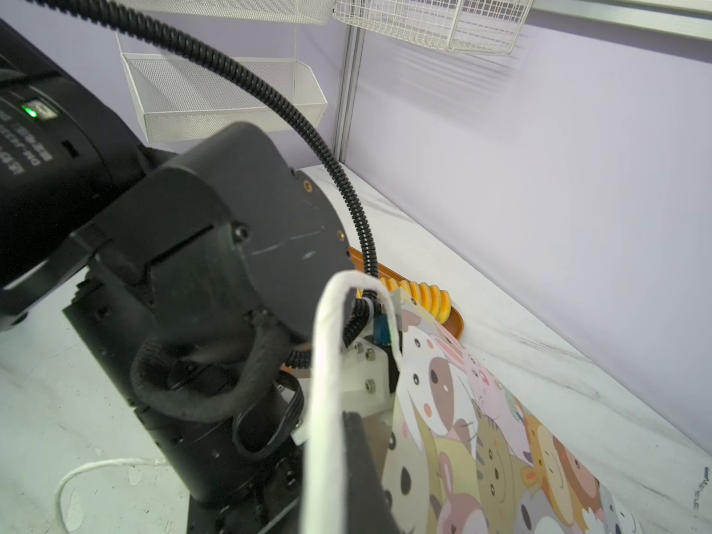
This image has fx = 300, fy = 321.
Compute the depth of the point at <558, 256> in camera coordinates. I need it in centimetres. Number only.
50.7
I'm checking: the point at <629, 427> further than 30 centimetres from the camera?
yes
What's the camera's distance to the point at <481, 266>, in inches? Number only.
24.5
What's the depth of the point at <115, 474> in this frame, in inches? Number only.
10.9
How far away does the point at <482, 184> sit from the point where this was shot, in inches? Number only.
22.5
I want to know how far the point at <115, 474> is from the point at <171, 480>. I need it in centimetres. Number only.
5.4
